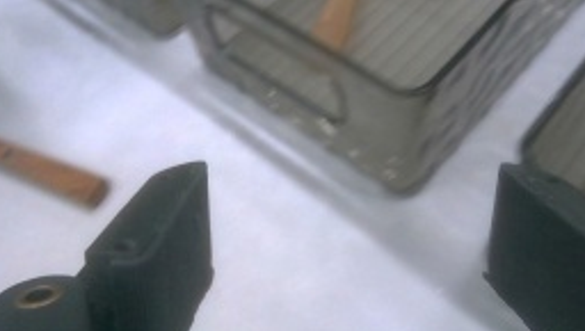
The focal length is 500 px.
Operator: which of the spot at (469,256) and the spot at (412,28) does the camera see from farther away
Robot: spot at (412,28)
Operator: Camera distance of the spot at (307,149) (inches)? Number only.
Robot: 9.8
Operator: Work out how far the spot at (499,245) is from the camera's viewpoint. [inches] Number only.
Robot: 3.8
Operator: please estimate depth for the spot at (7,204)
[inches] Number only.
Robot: 10.3
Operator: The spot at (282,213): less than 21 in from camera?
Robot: Yes
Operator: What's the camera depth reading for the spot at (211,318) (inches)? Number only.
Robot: 8.3
